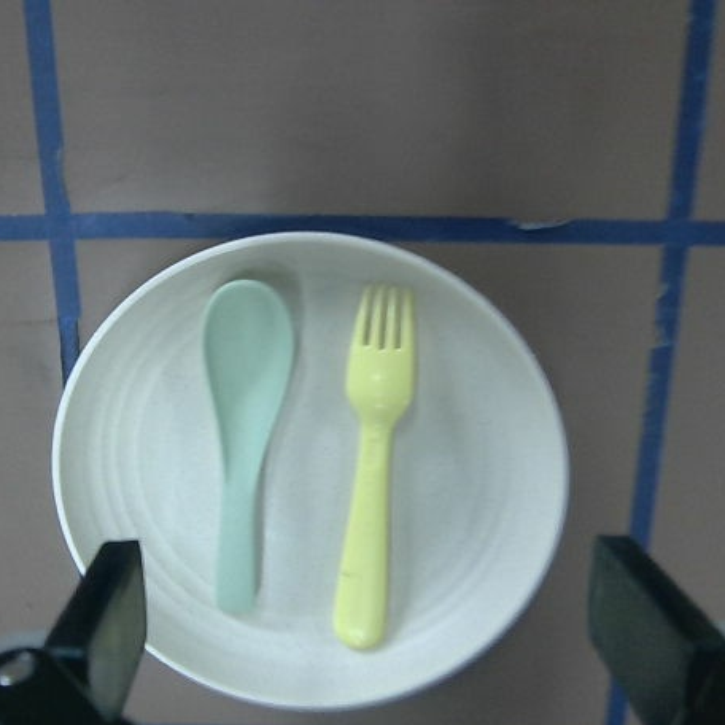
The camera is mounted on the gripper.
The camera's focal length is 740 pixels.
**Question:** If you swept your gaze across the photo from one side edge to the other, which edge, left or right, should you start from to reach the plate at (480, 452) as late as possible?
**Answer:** Left.

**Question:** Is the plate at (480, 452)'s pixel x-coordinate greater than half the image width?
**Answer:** Yes.

